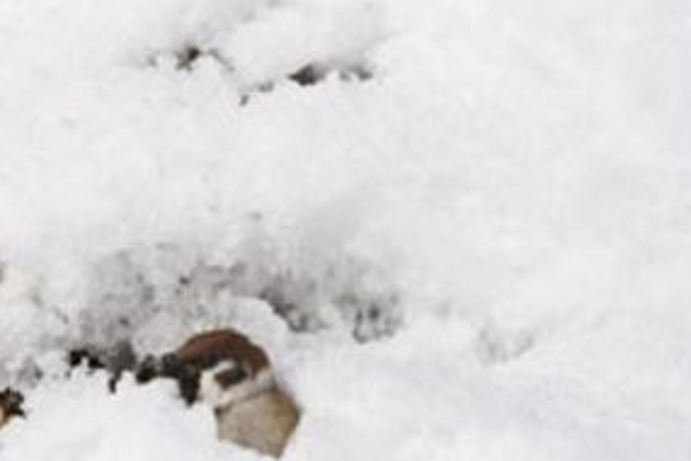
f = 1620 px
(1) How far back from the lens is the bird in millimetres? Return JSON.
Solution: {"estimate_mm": 478}
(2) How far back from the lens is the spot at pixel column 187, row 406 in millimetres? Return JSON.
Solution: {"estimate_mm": 483}
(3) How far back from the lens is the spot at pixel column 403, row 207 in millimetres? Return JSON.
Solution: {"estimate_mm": 511}
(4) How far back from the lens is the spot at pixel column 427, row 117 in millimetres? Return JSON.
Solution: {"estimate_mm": 530}
